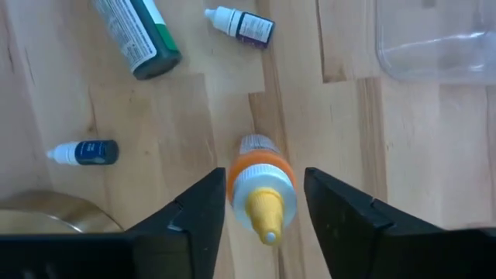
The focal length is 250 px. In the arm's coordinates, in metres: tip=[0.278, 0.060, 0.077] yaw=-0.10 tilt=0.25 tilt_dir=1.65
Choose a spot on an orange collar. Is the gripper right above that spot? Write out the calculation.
Orange collar: pixel (235, 174)
Spot straight below the gripper: (271, 182)
Gap right in the picture ~ -0.015 m
Gap up in the picture ~ 0.003 m
Picture right, in the arm's axes = (cos(yaw), sin(yaw)) = (cos(-0.10), sin(-0.10)) = (0.995, -0.100)
Picture up, in the arm's axes = (-sin(yaw), cos(yaw)) = (0.100, 0.995)
Move = gap right * picture right + gap up * picture up = -0.015 * (0.995, -0.100) + 0.003 * (0.100, 0.995) = (-0.015, 0.004) m
Goal = tip + move = (0.278, 0.060) + (-0.015, 0.004) = (0.263, 0.064) m
Length of the move = sqrt((-0.015)**2 + 0.004**2) = 0.016 m
Lined up (within 0.02 m)? 0.016 < 0.02, so yes
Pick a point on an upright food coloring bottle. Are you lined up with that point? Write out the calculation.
Upright food coloring bottle: pixel (260, 182)
Spot straight below the gripper: (271, 182)
Gap right in the picture ~ -0.005 m
Gap up in the picture ~ 0.003 m
Picture right, in the arm's axes = (cos(yaw), sin(yaw)) = (cos(-0.10), sin(-0.10)) = (0.995, -0.100)
Picture up, in the arm's axes = (-sin(yaw), cos(yaw)) = (0.100, 0.995)
Move = gap right * picture right + gap up * picture up = -0.005 * (0.995, -0.100) + 0.003 * (0.100, 0.995) = (-0.005, 0.003) m
Goal = tip + move = (0.278, 0.060) + (-0.005, 0.003) = (0.273, 0.063) m
Length of the move = sqrt((-0.005)**2 + 0.003**2) = 0.006 m
Lined up (within 0.02 m)? 0.006 < 0.02, so yes
